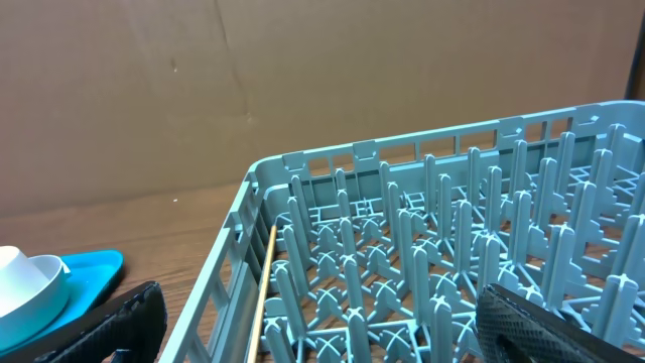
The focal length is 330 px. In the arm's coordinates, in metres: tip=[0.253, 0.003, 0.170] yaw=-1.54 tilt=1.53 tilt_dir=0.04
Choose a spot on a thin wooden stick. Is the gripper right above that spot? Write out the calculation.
Thin wooden stick: pixel (258, 318)
Where the gripper would land: below the image
Gap right in the image ≈ -0.086 m
Gap up in the image ≈ 0.139 m
Image right, in the arm's axes = (cos(yaw), sin(yaw)) = (cos(-1.54), sin(-1.54)) = (0.031, -1.000)
Image up, in the arm's axes = (-sin(yaw), cos(yaw)) = (1.000, 0.031)
Move = gap right × image right + gap up × image up = -0.086 × (0.031, -1.000) + 0.139 × (1.000, 0.031) = (0.136, 0.090) m
New position = tip + move = (0.253, 0.003) + (0.136, 0.090) = (0.389, 0.093) m
Distance to move = √(0.136² + 0.090²) = 0.163 m
Lined up (within 0.02 m)? 0.163 ≥ 0.02, so no
